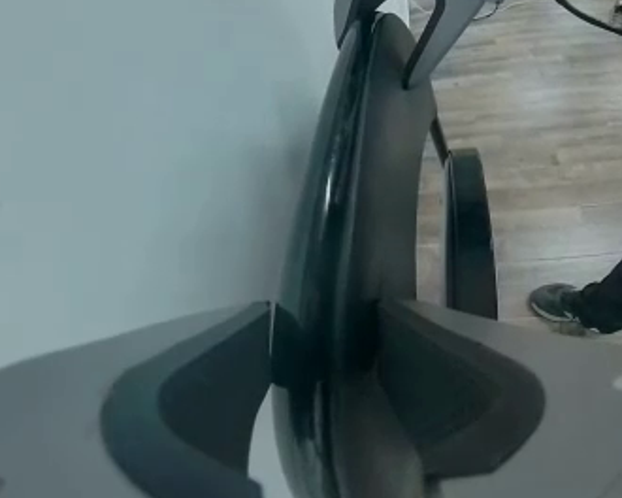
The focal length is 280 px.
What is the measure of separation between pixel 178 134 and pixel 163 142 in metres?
0.014

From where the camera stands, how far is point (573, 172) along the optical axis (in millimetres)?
838

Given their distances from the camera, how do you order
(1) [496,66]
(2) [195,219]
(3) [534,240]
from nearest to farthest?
(2) [195,219], (3) [534,240], (1) [496,66]

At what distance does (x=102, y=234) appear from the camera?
0.487 feet

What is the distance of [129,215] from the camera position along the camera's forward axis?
0.162 m

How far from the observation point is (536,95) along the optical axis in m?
1.000

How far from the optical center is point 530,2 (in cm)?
119.6

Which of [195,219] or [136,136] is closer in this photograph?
[136,136]

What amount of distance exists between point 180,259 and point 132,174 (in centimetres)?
6.7

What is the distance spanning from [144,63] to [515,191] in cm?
118.2

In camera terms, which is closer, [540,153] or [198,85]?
[198,85]

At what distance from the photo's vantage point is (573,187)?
82.4 centimetres

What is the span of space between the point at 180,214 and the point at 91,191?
0.063 m

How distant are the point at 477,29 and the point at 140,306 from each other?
2.161 metres

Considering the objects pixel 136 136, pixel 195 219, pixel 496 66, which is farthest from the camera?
pixel 496 66

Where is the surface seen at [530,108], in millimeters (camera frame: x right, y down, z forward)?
(1023, -581, 993)

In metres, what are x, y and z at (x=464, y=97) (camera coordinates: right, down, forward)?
(0.778, -0.716, 1.164)

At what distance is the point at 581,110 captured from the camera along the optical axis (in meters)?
0.876

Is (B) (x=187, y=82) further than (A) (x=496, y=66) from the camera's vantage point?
No

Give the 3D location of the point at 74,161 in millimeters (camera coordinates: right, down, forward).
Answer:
(-132, -40, 127)

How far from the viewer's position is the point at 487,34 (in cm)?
125.3

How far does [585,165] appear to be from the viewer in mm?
822

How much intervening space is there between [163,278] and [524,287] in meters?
1.021
